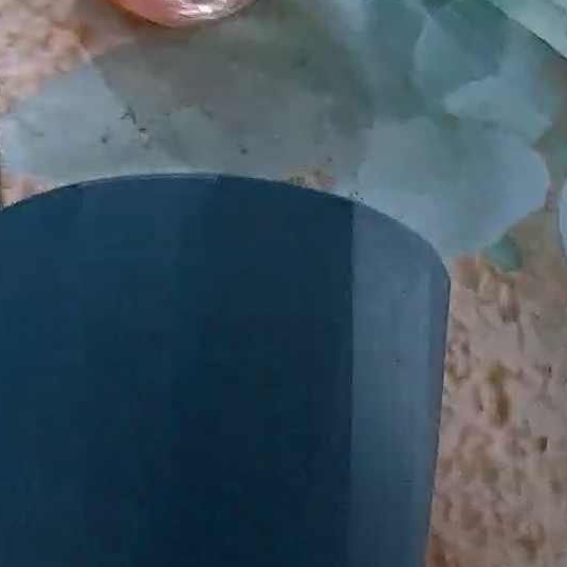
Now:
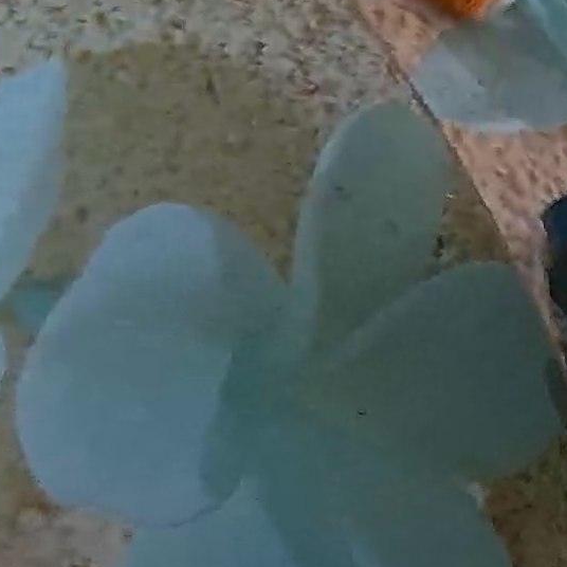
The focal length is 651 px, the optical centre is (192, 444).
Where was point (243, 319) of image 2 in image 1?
out of view
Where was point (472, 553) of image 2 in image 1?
out of view
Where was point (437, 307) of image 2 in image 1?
out of view
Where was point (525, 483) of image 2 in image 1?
out of view
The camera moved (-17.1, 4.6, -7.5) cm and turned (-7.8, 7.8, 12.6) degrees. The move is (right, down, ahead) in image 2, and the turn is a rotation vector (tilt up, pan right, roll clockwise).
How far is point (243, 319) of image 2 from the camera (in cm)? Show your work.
In image 1: out of view, so can't triangulate
Depth ≈ 18.5 cm
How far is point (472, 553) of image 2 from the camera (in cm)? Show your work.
In image 1: out of view, so can't triangulate
Depth ≈ 19.3 cm
